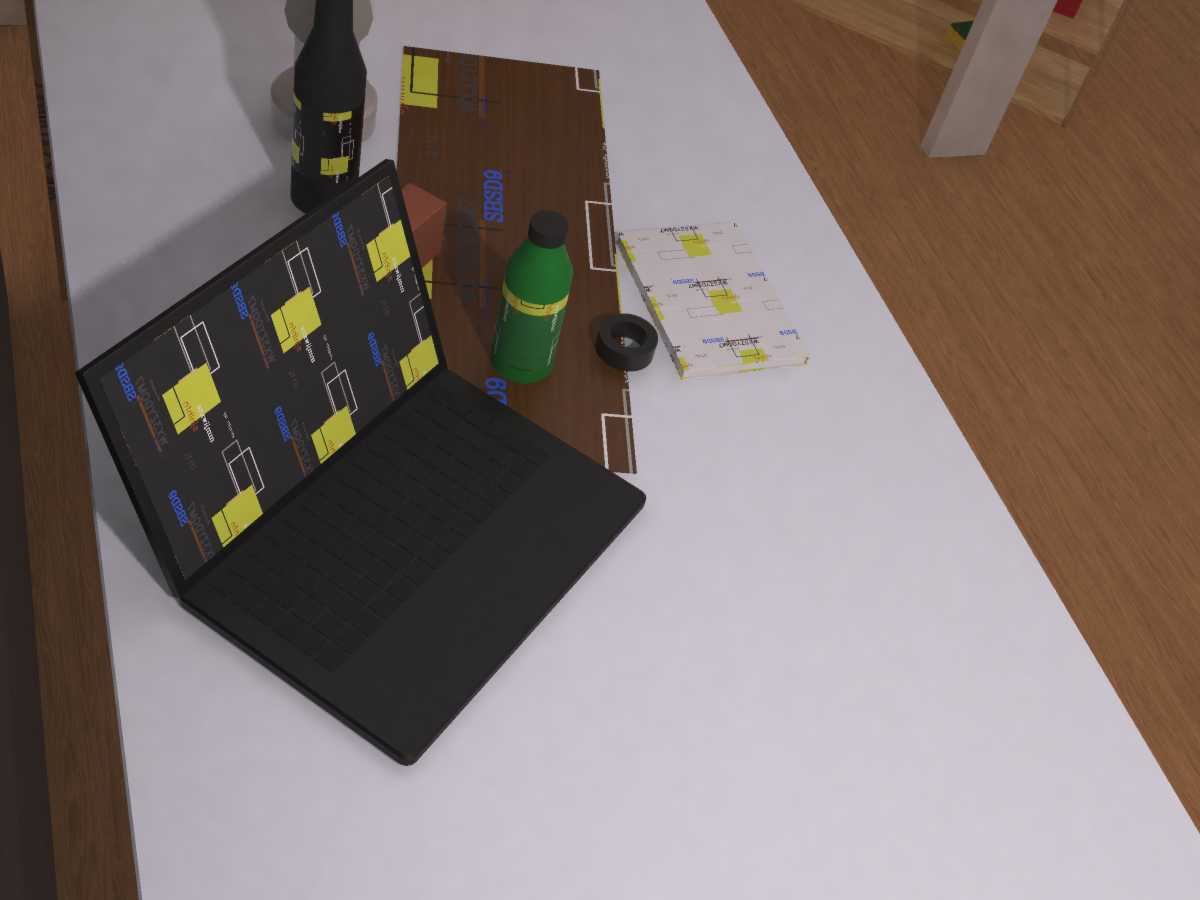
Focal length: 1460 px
[request] how far away is the bottle at (533, 301) from the book at (710, 300)
[A] 12 centimeters
[B] 42 centimeters
[C] 23 centimeters
[reply] C
[request] how far away is the surface at (1147, 80) from the laptop at (347, 475)
[A] 420 centimeters
[B] 705 centimeters
[C] 149 centimeters
[D] 250 centimeters
[reply] D
[request] how far away is the surface at (503, 572) from the surface at (358, 624)
[A] 12 centimeters
[B] 20 centimeters
[C] 35 centimeters
[reply] A
[request] how far away is the surface at (263, 624) from the surface at (131, 91)
[A] 63 centimeters
[B] 32 centimeters
[reply] A
[request] how far away is the surface at (452, 559) from the surface at (634, 365)
[A] 16 centimeters
[B] 27 centimeters
[reply] B
[request] Give me the range from the camera to the laptop at (347, 475).
[A] 63 centimeters
[B] 111 centimeters
[C] 21 centimeters
[D] 36 centimeters
[reply] B
[request] Hey, which is nearer the camera, the surface at (634, 365) or the surface at (452, 559)?
[A] the surface at (452, 559)
[B] the surface at (634, 365)
[reply] A
[request] How far away does the book at (710, 300) sit from the point where this was shot?
[A] 132 centimeters
[B] 357 centimeters
[C] 217 centimeters
[D] 80 centimeters
[reply] A
